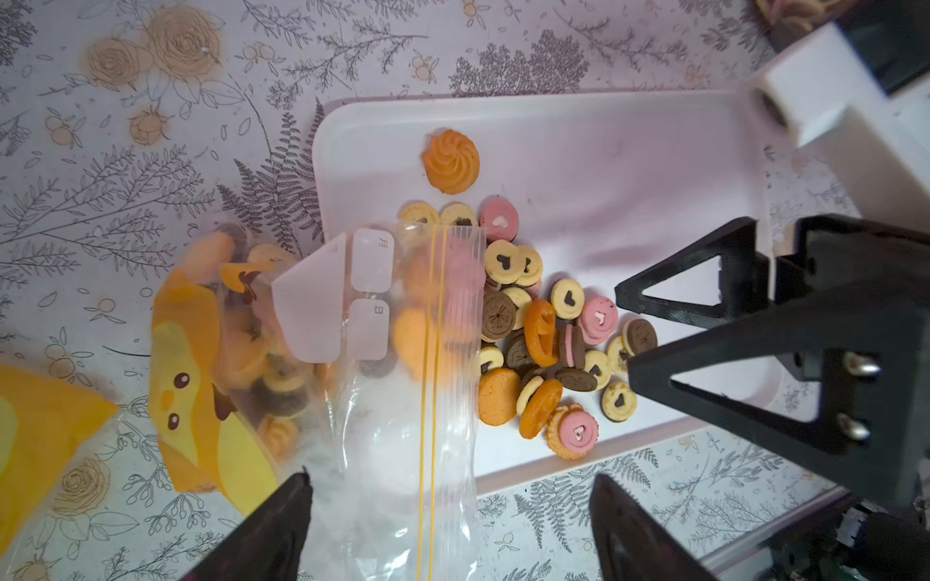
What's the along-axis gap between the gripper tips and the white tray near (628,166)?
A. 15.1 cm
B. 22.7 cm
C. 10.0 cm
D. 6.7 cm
B
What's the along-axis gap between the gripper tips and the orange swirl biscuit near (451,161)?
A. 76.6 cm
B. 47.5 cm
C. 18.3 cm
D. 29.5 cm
C
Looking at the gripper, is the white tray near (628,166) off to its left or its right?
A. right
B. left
A
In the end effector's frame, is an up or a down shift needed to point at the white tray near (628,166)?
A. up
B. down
A
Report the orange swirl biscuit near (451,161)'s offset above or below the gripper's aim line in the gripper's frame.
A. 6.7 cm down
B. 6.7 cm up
B
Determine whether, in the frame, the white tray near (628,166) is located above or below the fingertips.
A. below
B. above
B
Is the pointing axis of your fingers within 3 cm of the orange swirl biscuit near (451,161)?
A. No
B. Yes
A
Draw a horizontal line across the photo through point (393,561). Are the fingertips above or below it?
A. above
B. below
A
